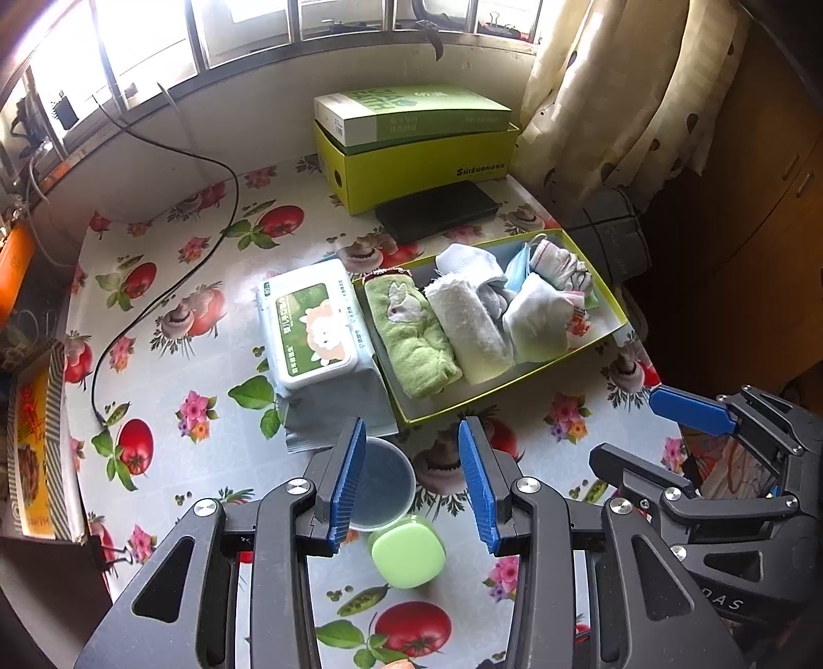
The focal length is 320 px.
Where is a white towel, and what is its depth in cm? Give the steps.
Position in the image: (484, 356)
Opposite edges: (446, 275), (494, 377)
Size in pixels = √((494 - 446)² + (377 - 275)²) = 113 px
Actual size ≈ 10.2 cm
Depth = focal length × actual size / size in pixels = 320 × 10.2 / 113 = 28.9 cm
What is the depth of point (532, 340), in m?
0.283
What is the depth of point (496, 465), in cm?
8.9
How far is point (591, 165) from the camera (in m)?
0.418
